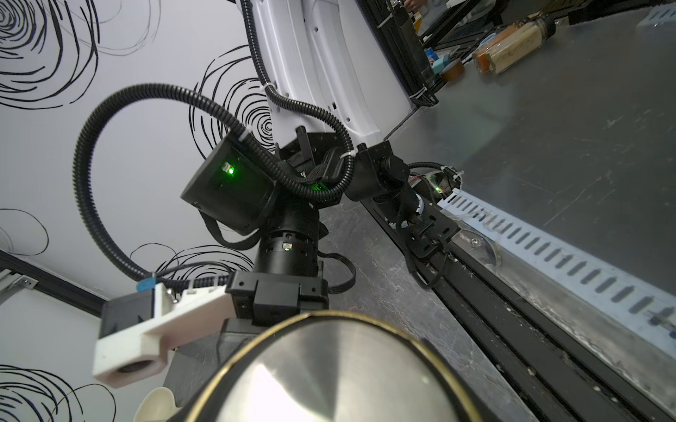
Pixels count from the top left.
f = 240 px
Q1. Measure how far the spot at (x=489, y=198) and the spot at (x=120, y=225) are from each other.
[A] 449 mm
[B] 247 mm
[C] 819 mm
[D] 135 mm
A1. C

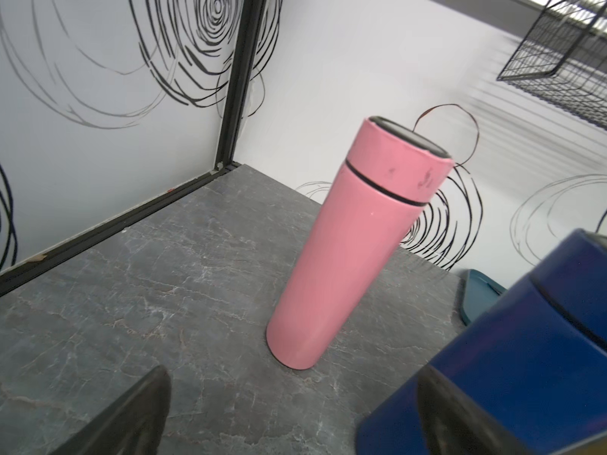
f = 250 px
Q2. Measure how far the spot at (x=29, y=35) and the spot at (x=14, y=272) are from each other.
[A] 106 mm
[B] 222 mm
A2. B

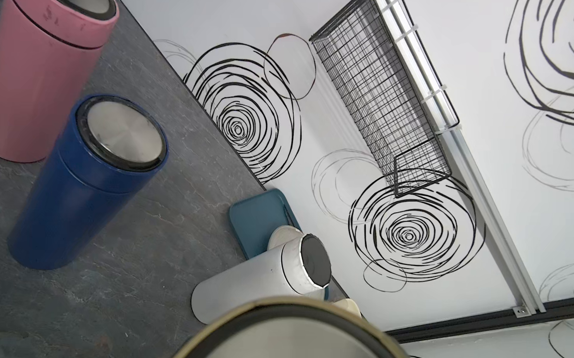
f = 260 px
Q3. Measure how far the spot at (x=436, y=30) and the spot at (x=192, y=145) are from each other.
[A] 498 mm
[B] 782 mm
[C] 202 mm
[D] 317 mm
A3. A

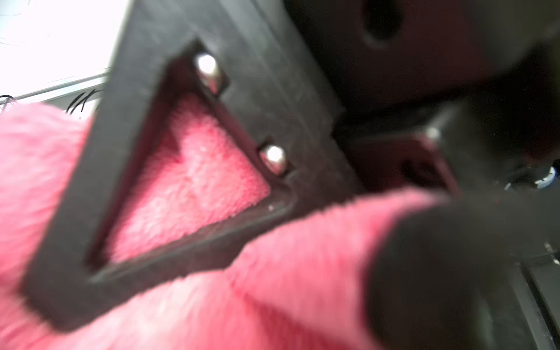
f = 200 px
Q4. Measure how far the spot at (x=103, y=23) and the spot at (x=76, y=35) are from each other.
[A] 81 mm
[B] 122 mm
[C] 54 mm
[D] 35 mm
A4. A

